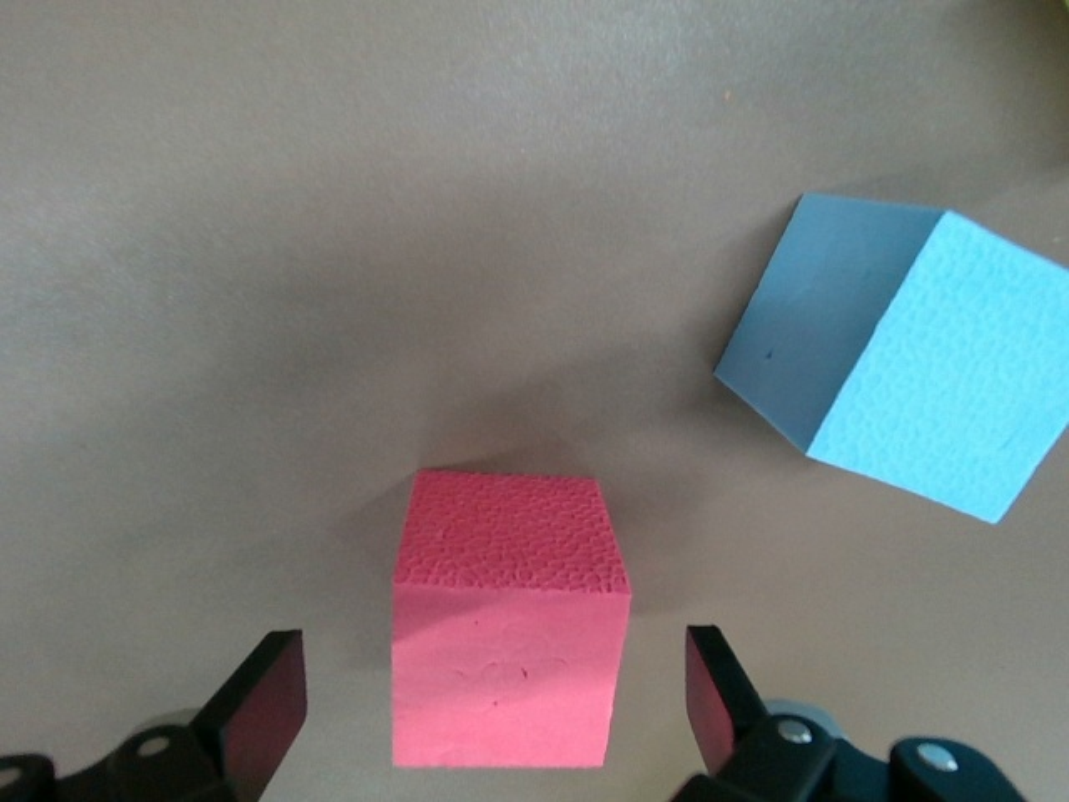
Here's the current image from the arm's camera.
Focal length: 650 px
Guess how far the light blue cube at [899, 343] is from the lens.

Along the camera's viewing axis, the light blue cube at [899, 343] is 14.2 cm out.

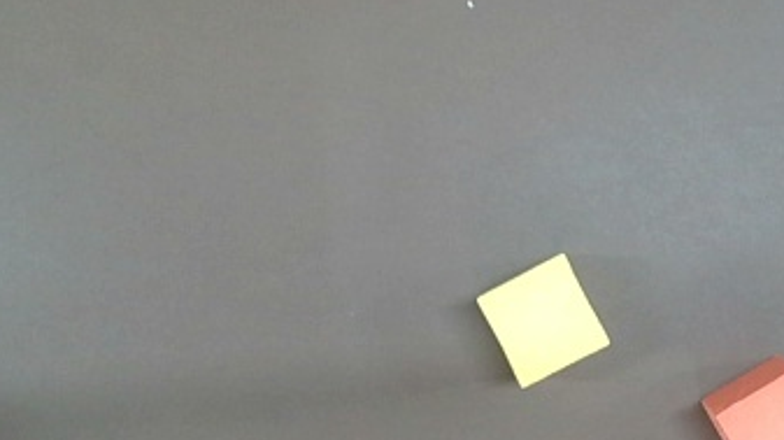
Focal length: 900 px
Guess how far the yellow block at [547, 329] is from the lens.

Along the camera's viewing axis, the yellow block at [547, 329] is 54.3 cm out.

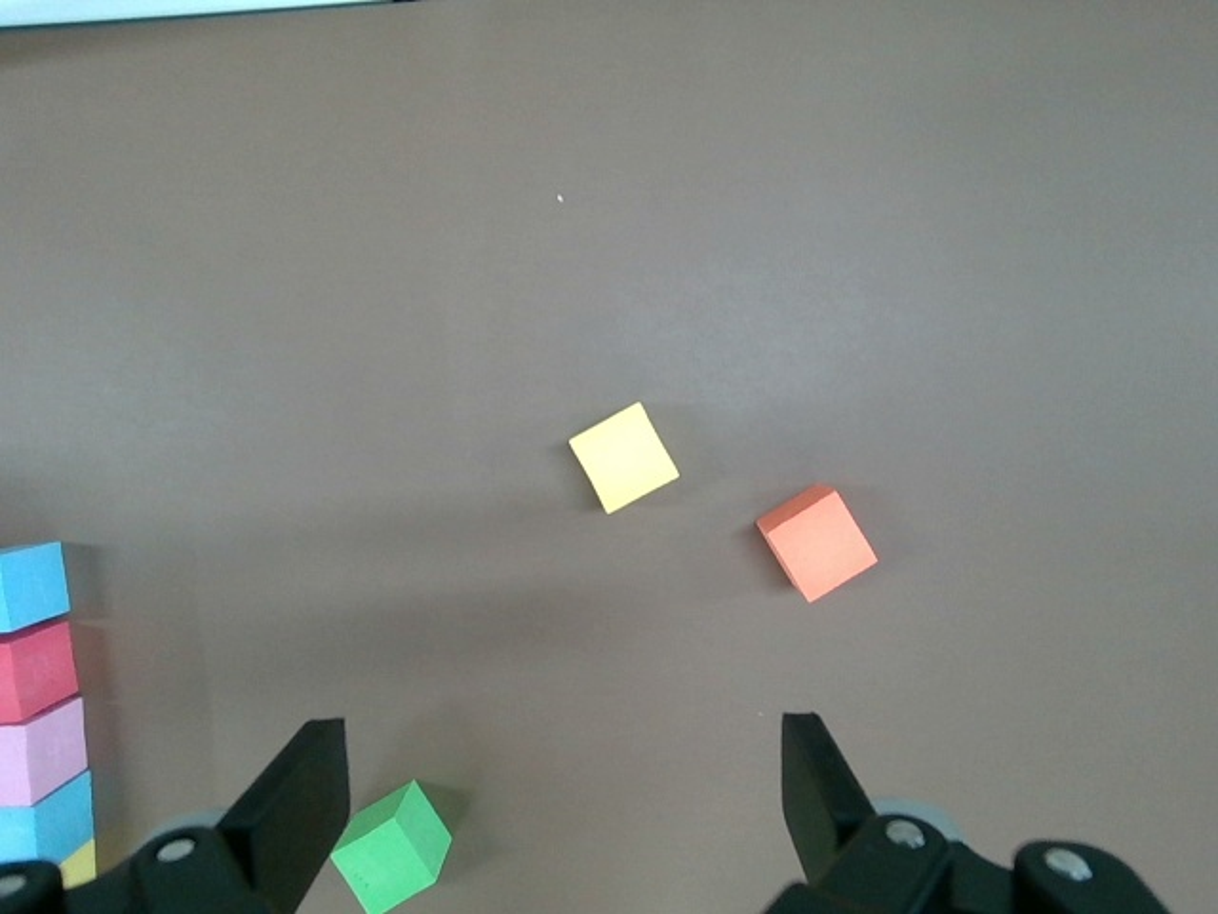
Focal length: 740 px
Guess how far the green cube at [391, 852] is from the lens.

Along the camera's viewing axis, the green cube at [391, 852] is 56.2 cm out.

